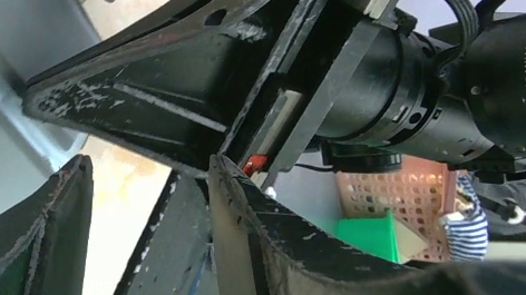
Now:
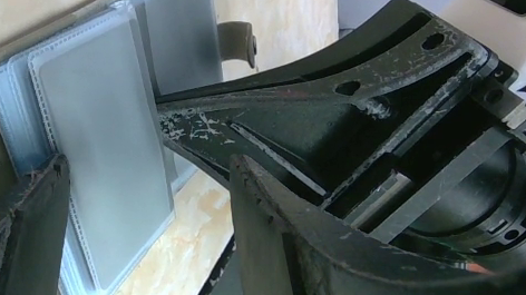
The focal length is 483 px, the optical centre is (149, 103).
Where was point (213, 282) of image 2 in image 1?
[153, 227]
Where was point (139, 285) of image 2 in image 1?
hidden
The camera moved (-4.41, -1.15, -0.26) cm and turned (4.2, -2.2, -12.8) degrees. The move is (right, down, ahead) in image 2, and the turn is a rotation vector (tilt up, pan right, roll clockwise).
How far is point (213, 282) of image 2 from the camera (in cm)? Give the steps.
In image 1: (153, 227)
Lens distortion: small
With the camera's turn undone = (153, 227) rotated by (-4.2, 2.2, 12.8) degrees = (140, 265)
Parallax in x = 140 - 213 = -73 px
Pixels from centre = 140 - 149 = -9 px
Depth = (focal length × move right - pixels from centre × move ahead) / parallax = (483 × (-4.41) - (-9) × (-0.26)) / (-73) = (-2130.03 - 2.34) / (-73) = -2132.37 / (-73) = 29.2 cm
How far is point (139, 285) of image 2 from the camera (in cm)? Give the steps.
In image 1: hidden, so can't triangulate
Depth ≈ 22.0 cm
